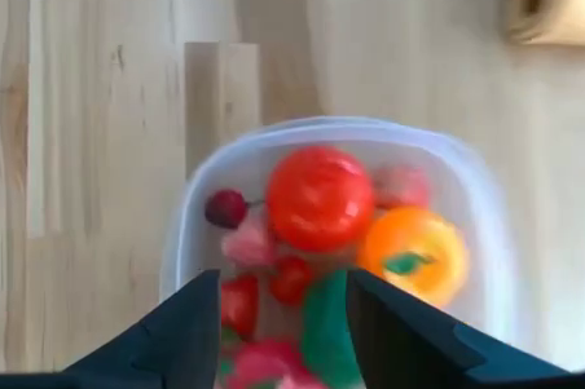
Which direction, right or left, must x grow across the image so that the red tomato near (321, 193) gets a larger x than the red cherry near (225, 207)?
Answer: Right
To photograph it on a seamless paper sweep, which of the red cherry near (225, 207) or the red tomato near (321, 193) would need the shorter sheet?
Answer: The red cherry
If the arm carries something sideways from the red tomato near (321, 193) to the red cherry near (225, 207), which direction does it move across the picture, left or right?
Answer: Left
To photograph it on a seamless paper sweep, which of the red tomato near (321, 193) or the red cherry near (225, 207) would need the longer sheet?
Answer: The red tomato
